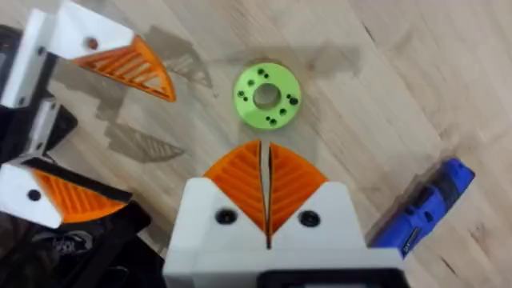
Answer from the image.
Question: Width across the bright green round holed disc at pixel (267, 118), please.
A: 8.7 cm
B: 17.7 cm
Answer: A

